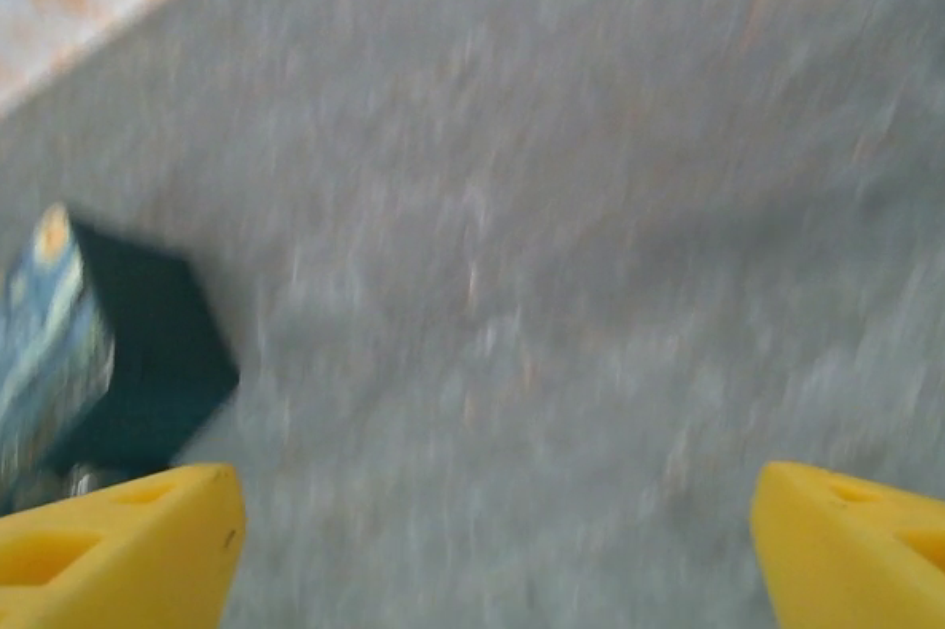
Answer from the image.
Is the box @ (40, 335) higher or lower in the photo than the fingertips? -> higher
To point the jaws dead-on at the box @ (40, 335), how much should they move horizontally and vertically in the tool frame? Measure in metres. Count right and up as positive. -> -0.23, -0.10
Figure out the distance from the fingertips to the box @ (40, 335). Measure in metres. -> 0.32
